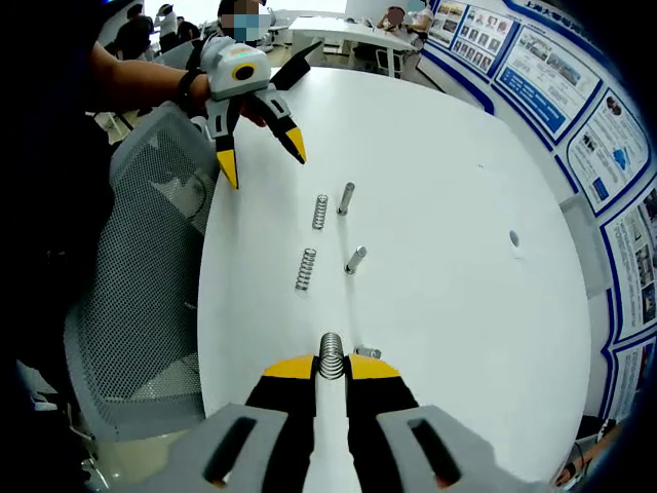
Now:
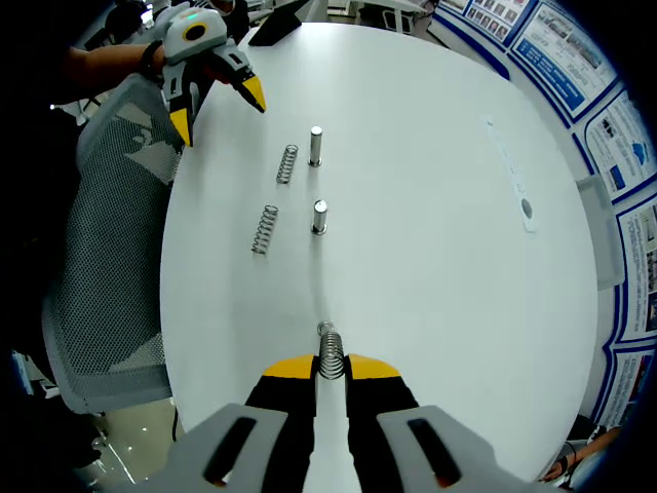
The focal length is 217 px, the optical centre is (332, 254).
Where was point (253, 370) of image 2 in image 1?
hidden
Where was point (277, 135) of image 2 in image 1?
[306, 183]
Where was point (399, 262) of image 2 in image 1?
[417, 294]
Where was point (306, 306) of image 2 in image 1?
[344, 335]
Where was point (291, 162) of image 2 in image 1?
[323, 211]
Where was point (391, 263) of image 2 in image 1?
[410, 295]
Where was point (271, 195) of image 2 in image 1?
[309, 239]
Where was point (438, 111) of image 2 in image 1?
[439, 158]
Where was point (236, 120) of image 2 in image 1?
[265, 164]
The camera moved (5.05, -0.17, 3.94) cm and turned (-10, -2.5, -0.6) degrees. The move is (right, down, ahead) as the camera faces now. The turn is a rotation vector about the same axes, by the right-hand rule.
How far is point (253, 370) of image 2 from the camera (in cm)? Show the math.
Match in image 1: hidden, so can't triangulate
Estimated depth ≈ 19.4 cm
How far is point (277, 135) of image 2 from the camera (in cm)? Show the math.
Match in image 1: (306, 183)
Lens distortion: too large to triangulate
Estimated depth ≈ 25.7 cm
